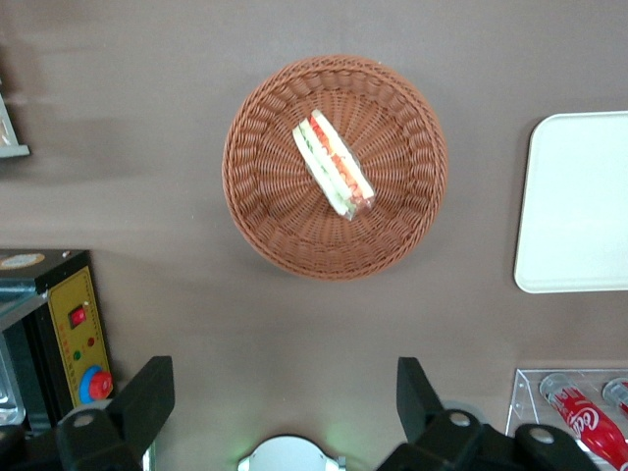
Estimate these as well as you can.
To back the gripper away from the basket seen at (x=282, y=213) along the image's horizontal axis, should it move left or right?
Right.

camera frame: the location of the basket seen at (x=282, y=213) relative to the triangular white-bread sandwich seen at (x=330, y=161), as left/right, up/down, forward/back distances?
0.067 m to the left, 0.055 m down, 0.101 m forward.

